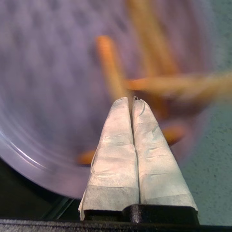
Q1. Depth of pixel column 209, row 172 from the viewer?
A. 0.387 meters
B. 1.205 meters
C. 0.219 meters
D. 0.683 meters
A1. C. 0.219 meters

Q2. what depth is pixel column 216, row 114 at
A. 0.194 meters
B. 0.341 meters
C. 0.601 meters
A2. A. 0.194 meters

Q3. Checking: how far is pixel column 219, row 165 from my camera right now?
A. 0.212 meters
B. 0.136 meters
A3. A. 0.212 meters

Q4. How far from the camera would you say pixel column 220, row 152 is?
A. 0.050 meters
B. 0.419 meters
C. 0.206 meters
D. 0.101 meters
A4. C. 0.206 meters

Q5. Of pixel column 8, row 203 and pixel column 213, row 129, which is a longer way from the camera?
A. pixel column 8, row 203
B. pixel column 213, row 129
A5. A. pixel column 8, row 203

